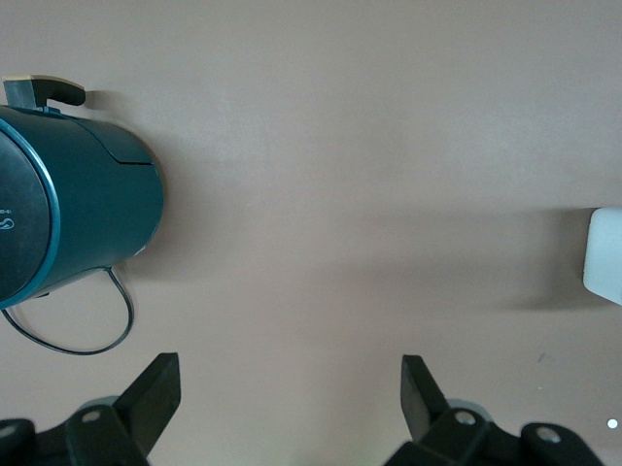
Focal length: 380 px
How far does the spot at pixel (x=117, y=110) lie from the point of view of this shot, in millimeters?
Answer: From where the picture was taken, the spot at pixel (x=117, y=110) is about 592 millimeters away.
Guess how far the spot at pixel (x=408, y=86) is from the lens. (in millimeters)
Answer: The range from the camera to the spot at pixel (x=408, y=86) is 581 millimeters.
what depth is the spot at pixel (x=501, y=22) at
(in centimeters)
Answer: The estimated depth of the spot at pixel (x=501, y=22) from the camera is 56.3 centimeters.
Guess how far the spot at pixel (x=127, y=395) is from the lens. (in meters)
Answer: The estimated depth of the spot at pixel (x=127, y=395) from the camera is 0.119 meters.
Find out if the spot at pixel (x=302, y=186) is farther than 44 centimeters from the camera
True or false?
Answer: True
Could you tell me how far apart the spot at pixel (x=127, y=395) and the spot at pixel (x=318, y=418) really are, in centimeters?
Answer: The real-world distance between the spot at pixel (x=127, y=395) and the spot at pixel (x=318, y=418) is approximately 62.7 centimeters.
